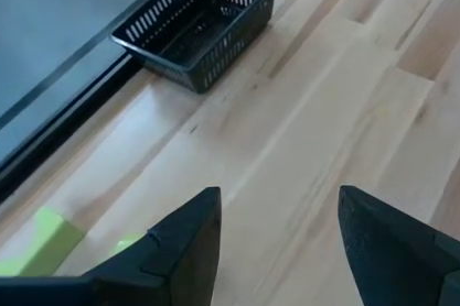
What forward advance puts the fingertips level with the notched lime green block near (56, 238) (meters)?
0.136 meters.
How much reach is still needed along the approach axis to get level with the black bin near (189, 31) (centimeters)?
34.0 centimeters.
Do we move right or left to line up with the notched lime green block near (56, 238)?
Left.
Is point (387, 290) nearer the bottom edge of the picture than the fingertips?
Yes.
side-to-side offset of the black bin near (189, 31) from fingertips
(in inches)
Left: 3.3 inches.
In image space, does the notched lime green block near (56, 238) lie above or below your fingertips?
Below.
